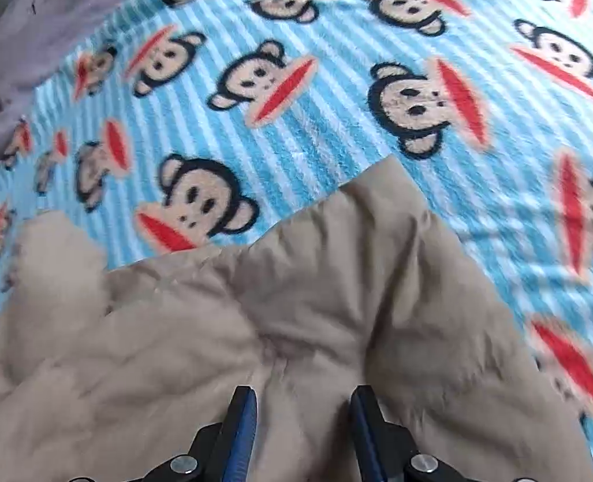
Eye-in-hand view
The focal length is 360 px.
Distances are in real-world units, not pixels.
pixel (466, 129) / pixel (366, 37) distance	9.6 cm
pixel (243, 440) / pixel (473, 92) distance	20.3 cm
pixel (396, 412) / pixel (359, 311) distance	3.5 cm
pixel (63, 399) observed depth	12.1 cm
